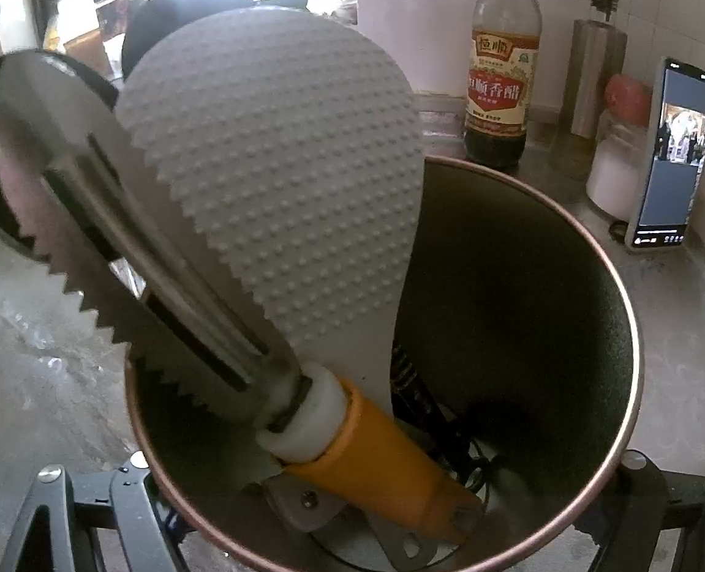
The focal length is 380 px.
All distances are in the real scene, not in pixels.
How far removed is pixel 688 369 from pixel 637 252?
11.7 cm

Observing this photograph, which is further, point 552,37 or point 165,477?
point 552,37

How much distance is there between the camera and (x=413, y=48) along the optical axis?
333mm

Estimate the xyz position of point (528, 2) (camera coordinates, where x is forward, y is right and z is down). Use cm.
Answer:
(23.0, 14.7, -24.6)

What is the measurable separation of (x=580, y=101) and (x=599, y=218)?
12.1 cm

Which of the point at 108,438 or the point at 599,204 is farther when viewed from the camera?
the point at 599,204

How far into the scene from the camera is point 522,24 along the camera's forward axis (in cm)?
23.9

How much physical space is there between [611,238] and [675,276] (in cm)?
6.8

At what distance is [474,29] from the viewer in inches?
10.39

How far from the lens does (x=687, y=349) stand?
0.603ft

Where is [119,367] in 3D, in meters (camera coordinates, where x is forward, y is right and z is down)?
(0.218, -0.160, 0.057)

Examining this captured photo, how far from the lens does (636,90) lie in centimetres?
20.1

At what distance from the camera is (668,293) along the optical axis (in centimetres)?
21.8

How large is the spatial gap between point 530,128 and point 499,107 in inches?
3.91

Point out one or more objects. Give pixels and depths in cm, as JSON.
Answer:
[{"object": "vinegar bottle", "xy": [503, 54], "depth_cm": 25.8}, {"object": "red-capped jar", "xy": [619, 151], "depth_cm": 24.1}, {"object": "speckled stone counter", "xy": [702, 334], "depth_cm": 18.8}, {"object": "steel oil dispenser", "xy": [596, 72], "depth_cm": 25.6}, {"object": "propped-up phone", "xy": [672, 155], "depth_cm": 19.3}]

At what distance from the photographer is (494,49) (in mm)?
259

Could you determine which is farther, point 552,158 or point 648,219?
point 552,158

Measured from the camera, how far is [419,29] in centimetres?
31.6
